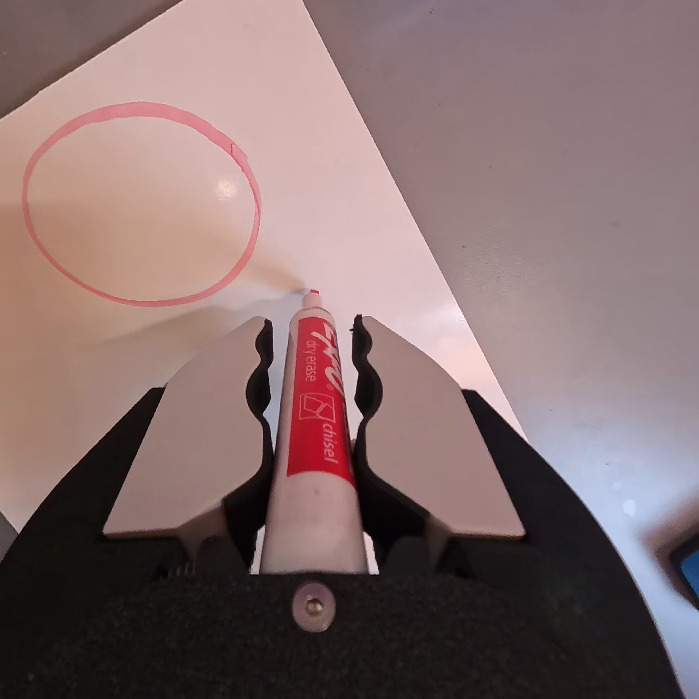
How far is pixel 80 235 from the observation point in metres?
0.146

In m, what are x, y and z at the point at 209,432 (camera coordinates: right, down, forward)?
(-0.031, 0.018, 0.078)

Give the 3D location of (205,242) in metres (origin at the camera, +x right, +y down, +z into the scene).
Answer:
(-0.064, -0.047, 0.154)

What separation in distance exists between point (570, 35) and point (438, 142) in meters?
0.069

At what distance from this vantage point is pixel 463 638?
1.91 inches

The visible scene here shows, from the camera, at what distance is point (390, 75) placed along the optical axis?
156 mm

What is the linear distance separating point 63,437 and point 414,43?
229mm

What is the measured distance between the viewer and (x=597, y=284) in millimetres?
185

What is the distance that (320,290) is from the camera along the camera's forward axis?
0.165 meters

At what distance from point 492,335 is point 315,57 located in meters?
0.141

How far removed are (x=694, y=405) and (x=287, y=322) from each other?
0.669ft

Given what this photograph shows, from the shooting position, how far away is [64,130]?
13.8 cm

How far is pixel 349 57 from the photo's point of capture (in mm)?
152

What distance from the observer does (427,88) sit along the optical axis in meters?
0.159

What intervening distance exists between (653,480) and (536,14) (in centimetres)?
22.3

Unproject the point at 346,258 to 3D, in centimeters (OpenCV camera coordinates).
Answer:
(-0.3, -4.1, 16.5)

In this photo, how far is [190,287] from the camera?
0.156m

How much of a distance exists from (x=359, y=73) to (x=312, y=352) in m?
0.126
